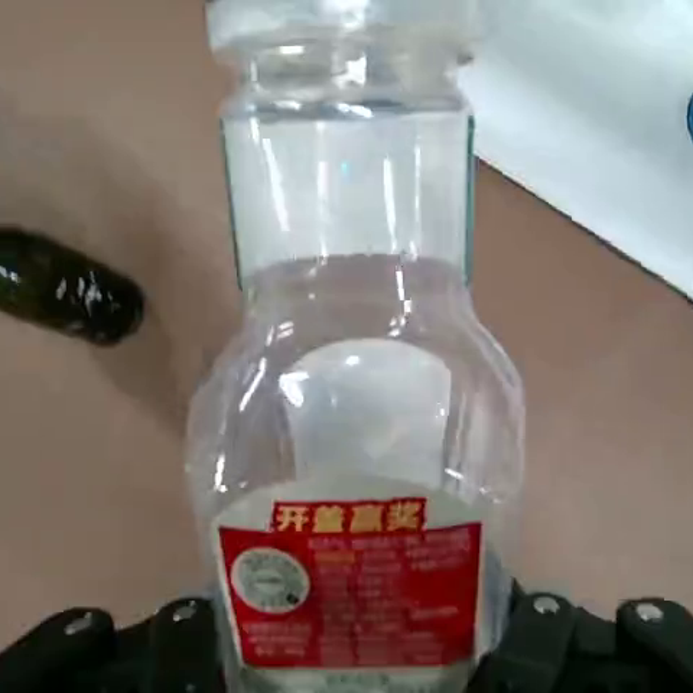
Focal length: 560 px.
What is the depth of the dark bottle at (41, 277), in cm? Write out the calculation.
True size ≈ 7.6 cm
Opposite edges: (26, 319), (55, 243)
Size in pixels = √((55 - 26)² + (319 - 243)²) = 81 px
Distance from the camera = focal length · true size / size in pixels = 560 · 7.6 / 81 = 52.5 cm
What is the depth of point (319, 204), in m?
0.128
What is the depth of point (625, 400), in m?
0.543
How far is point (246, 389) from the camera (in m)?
0.121
